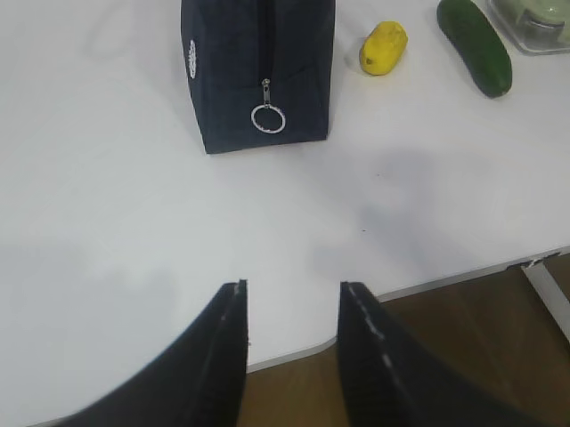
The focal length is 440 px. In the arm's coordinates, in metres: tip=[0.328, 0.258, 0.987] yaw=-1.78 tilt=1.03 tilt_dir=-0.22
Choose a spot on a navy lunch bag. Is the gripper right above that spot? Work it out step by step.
Navy lunch bag: at (258, 52)
Spot straight below the gripper: below the picture
Offset right in the picture ≈ -0.023 m
Offset up in the picture ≈ 0.244 m
Picture right, in the arm's axes = (cos(yaw), sin(yaw)) = (cos(-1.78), sin(-1.78)) = (-0.208, -0.978)
Picture up, in the arm's axes = (-sin(yaw), cos(yaw)) = (0.978, -0.208)
Move = offset right · picture right + offset up · picture up = -0.023 · (-0.208, -0.978) + 0.244 · (0.978, -0.208) = (0.243, -0.028) m
New position = tip + move = (0.328, 0.258) + (0.243, -0.028) = (0.571, 0.230) m
Length of the move = √(0.243² + (-0.028)²) = 0.245 m
Lined up (within 0.02 m)? 0.245 ≥ 0.02, so no
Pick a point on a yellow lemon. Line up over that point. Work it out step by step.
Yellow lemon: at (384, 47)
Spot straight below the gripper: below the picture
Offset right in the picture ≈ 0.103 m
Offset up in the picture ≈ 0.367 m
Picture right, in the arm's axes = (cos(yaw), sin(yaw)) = (cos(-1.78), sin(-1.78)) = (-0.208, -0.978)
Picture up, in the arm's axes = (-sin(yaw), cos(yaw)) = (0.978, -0.208)
Move = offset right · picture right + offset up · picture up = 0.103 · (-0.208, -0.978) + 0.367 · (0.978, -0.208) = (0.338, -0.177) m
New position = tip + move = (0.328, 0.258) + (0.338, -0.177) = (0.666, 0.081) m
Length of the move = √(0.338² + (-0.177)²) = 0.382 m
Lined up before the move (within 0.02 m)? 0.382 ≥ 0.02, so no
